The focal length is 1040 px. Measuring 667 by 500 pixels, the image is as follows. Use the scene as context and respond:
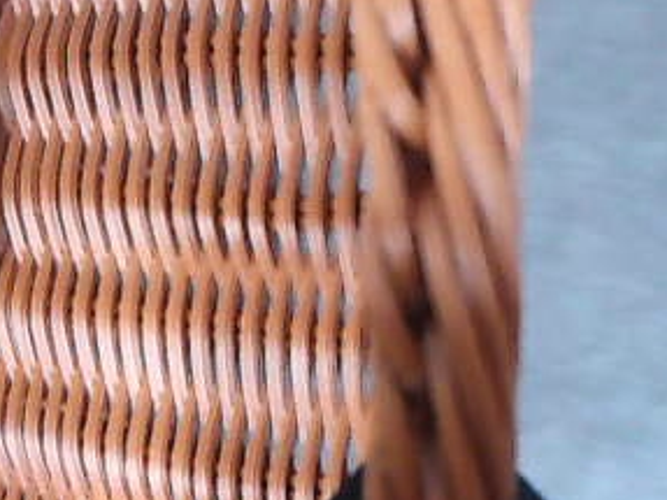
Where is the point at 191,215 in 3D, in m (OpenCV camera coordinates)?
(-0.024, -0.006, 0.183)

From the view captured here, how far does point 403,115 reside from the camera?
0.09 metres

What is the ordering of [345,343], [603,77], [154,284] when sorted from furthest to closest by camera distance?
[603,77] > [154,284] > [345,343]

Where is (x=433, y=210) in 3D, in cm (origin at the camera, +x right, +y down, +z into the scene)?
(0.8, -0.3, 8.8)

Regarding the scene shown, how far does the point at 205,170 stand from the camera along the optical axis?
180 millimetres

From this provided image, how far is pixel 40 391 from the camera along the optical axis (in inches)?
8.14

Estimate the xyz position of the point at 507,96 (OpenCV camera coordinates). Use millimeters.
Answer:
(15, -13, 87)

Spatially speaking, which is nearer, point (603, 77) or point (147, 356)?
point (147, 356)

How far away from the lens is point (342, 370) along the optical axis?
16.8cm

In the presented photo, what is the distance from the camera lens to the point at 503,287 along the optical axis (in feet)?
0.29

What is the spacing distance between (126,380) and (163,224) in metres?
0.03

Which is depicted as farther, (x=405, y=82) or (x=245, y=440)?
(x=245, y=440)

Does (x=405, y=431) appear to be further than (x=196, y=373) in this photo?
No

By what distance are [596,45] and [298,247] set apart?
0.361ft

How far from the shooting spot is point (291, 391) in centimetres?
17.3

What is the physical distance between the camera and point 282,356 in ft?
0.57

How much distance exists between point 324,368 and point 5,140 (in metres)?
0.08

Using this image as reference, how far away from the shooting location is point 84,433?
20.1 cm

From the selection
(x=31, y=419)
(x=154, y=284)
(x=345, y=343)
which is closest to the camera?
(x=345, y=343)

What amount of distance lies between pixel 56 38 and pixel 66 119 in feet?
0.05

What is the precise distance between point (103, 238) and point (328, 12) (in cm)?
6.1

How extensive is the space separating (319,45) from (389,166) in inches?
3.21

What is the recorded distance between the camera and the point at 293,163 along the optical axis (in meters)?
0.17
